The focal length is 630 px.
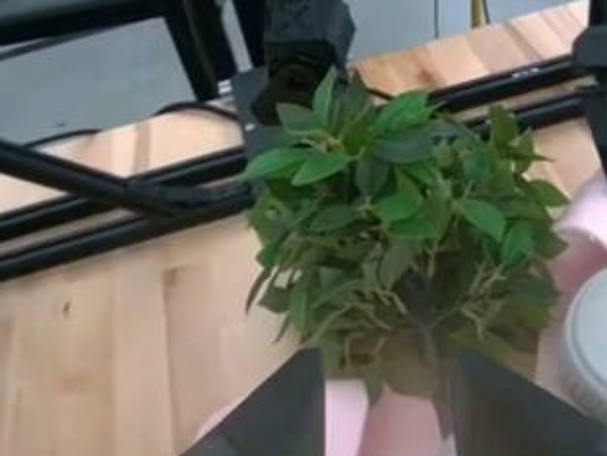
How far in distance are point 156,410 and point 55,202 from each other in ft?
0.87

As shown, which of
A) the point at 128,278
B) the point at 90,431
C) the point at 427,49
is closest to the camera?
the point at 90,431

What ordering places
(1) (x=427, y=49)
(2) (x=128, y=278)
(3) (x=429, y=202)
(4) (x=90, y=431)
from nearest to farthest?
(3) (x=429, y=202)
(4) (x=90, y=431)
(2) (x=128, y=278)
(1) (x=427, y=49)

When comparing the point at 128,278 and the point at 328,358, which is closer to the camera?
the point at 328,358

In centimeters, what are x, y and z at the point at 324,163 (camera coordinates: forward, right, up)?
(36.4, 1.3, 3.7)

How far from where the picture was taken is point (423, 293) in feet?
1.27

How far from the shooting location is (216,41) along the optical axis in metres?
0.81

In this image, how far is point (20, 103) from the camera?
2165mm

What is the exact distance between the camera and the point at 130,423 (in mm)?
485

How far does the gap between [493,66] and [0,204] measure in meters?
0.54

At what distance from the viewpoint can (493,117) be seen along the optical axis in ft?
1.32

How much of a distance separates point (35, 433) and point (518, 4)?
2149mm

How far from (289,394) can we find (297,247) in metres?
0.31

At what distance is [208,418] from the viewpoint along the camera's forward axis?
47.2 centimetres

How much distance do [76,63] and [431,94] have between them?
6.317 feet

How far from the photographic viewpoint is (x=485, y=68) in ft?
2.18

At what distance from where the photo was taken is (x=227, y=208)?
604 mm

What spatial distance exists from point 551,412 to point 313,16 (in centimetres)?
43.6

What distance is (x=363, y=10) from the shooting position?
2216 mm

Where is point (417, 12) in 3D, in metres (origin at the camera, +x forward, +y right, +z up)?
(2.134, 0.391, 0.729)

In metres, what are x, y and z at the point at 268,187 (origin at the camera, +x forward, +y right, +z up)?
(0.410, -0.022, 0.026)

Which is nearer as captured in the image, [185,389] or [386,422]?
[386,422]

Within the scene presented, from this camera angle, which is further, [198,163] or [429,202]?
[198,163]
